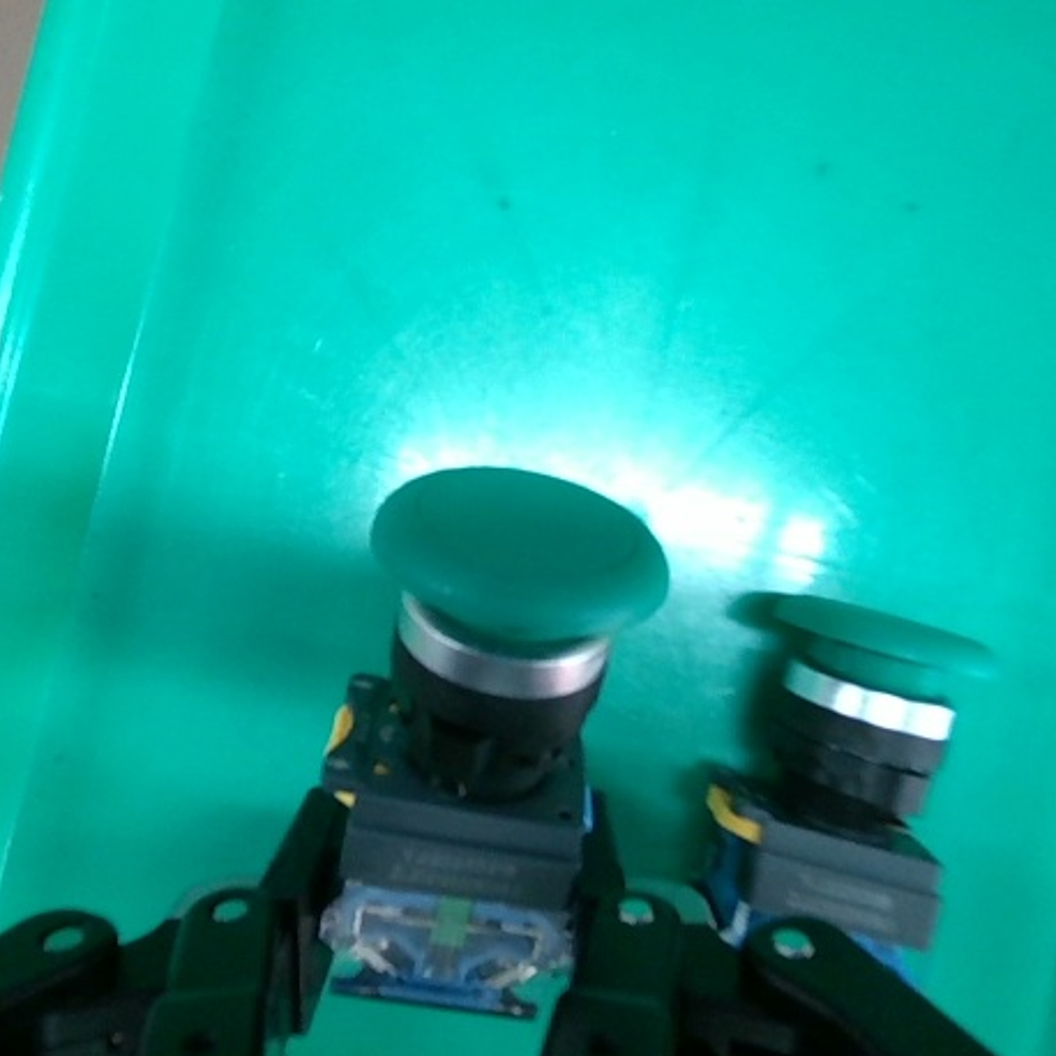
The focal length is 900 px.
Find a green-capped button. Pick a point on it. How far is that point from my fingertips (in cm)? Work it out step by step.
Where the fingertips would meet: pixel (461, 845), depth ≈ 16.4 cm
Green-capped button: pixel (526, 556), depth ≈ 12.0 cm
Forward = object depth − fingertip depth = 12.0 − 16.4 = -4.4 cm
Right of the fingertips ≈ 1.2 cm
Down from the fingertips ≈ -5.5 cm
Total distance = √(forward² + right² + down²) = √((-4.4)² + 1.2² + (-5.5)²) = 7.1 cm
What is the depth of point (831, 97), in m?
0.184
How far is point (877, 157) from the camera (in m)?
0.184
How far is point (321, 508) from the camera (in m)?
0.181
